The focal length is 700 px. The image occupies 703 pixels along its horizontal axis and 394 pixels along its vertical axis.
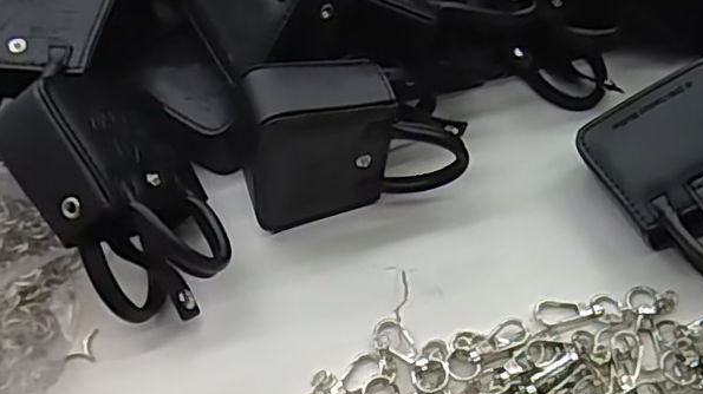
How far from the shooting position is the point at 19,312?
30.5 centimetres

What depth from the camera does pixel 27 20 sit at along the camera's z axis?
32.8cm

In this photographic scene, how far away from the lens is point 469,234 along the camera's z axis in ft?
1.12

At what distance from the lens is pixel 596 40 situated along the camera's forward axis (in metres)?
0.37

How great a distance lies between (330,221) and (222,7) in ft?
0.37

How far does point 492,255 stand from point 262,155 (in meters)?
0.12

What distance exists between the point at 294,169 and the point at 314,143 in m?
0.01

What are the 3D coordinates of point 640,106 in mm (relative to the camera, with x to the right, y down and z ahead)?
(135, -42, 323)

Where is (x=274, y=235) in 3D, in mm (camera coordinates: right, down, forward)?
(-36, 18, 339)

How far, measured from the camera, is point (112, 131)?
0.966ft

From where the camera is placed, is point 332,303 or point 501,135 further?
point 501,135

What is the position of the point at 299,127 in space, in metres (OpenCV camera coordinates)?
(-0.021, -0.029, 0.292)

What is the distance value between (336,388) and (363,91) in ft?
0.41

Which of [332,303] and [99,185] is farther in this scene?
[332,303]

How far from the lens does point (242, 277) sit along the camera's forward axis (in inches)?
12.78

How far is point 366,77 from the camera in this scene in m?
0.30

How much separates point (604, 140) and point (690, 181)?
4.2cm

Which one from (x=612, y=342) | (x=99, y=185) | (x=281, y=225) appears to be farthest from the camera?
(x=281, y=225)

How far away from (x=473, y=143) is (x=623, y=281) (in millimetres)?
104

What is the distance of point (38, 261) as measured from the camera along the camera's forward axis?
1.043ft

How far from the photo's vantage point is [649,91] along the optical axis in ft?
1.07

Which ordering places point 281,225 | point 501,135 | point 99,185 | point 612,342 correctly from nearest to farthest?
point 99,185 < point 612,342 < point 281,225 < point 501,135

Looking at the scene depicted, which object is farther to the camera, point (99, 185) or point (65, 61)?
point (65, 61)
